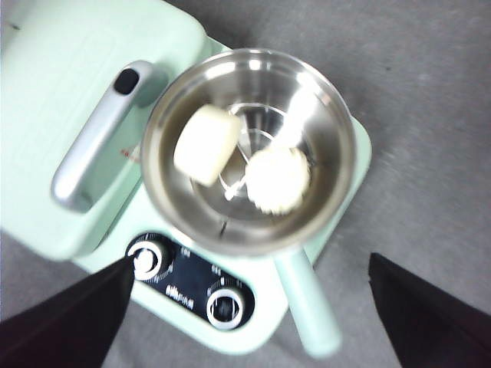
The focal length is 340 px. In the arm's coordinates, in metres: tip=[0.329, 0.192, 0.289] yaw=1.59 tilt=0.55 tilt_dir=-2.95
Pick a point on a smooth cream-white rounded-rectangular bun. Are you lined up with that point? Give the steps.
Smooth cream-white rounded-rectangular bun: at (209, 138)
Spot straight below the gripper: (268, 254)
Error right in the picture ≈ -0.045 m
Error up in the picture ≈ 0.085 m
Picture right, in the arm's axes = (cos(yaw), sin(yaw)) = (cos(1.59), sin(1.59)) = (-0.019, 1.000)
Picture up, in the arm's axes = (-sin(yaw), cos(yaw)) = (-1.000, -0.019)
Move = error right * picture right + error up * picture up = -0.045 * (-0.019, 1.000) + 0.085 * (-1.000, -0.019) = (-0.084, -0.047) m
Goal = tip + move = (0.329, 0.192) + (-0.084, -0.047) = (0.245, 0.145) m
Length of the move = sqrt((-0.084)^2 + (-0.047)^2) = 0.096 m
Lined up (within 0.02 m)? 0.096 >= 0.02, so no
